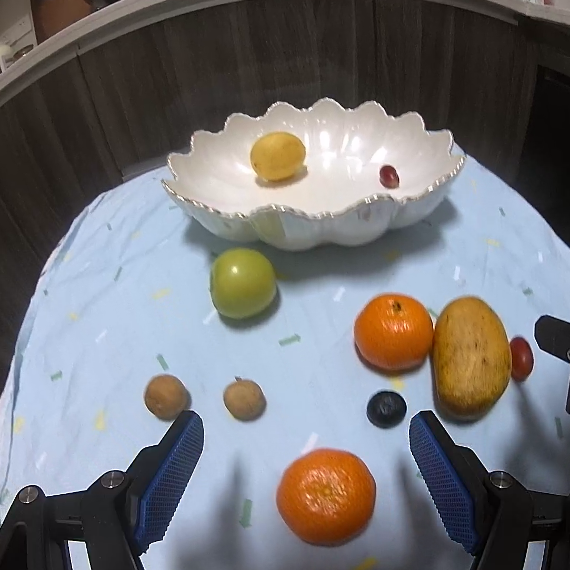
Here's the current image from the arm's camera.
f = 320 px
Suppose the camera were aimed squarely at the blueberry. Which way, left or right, should it pan to center the green fruit @ column 242, row 290? Answer: left
Should a claim that the blueberry takes up more space than the lemon be corrected? Answer: yes
With one ping from a sonar on the camera, would it pick up the echo off the mango before the one off the red grape @ column 389, row 176? Answer: yes
Suppose the robot picks up the blueberry, then the green fruit @ column 242, row 290. Which way does its hand move between the picks, right or left? Answer: left
Would the mango slide through a gap that the blueberry only barely fits through? Answer: no
To touch the mango and then the lemon, should the gripper travel to the right or left? Answer: left
